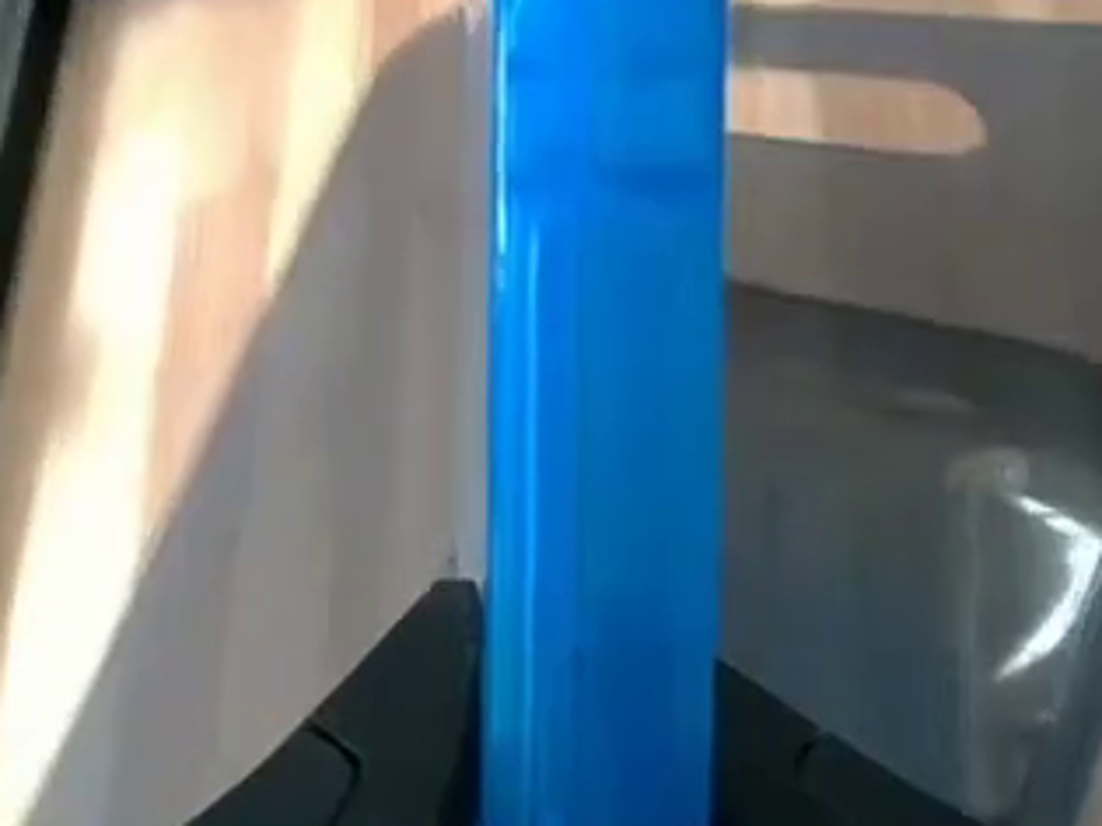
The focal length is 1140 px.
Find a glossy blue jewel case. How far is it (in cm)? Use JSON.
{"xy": [606, 334], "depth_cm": 6.5}
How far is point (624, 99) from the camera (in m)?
0.066
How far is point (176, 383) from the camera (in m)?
0.316
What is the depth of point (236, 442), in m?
0.295
